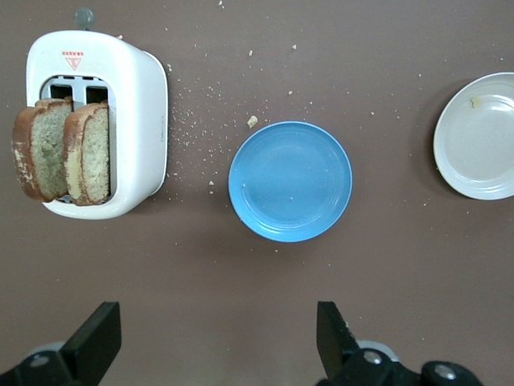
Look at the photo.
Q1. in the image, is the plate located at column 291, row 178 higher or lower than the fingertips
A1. higher

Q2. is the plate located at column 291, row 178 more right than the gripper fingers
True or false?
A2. true

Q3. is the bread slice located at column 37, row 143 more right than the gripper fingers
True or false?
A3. false

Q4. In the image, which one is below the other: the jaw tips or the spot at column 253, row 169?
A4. the jaw tips

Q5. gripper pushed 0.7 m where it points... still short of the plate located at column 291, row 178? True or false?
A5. false

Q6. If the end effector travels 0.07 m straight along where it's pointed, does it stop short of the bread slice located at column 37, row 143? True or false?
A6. true

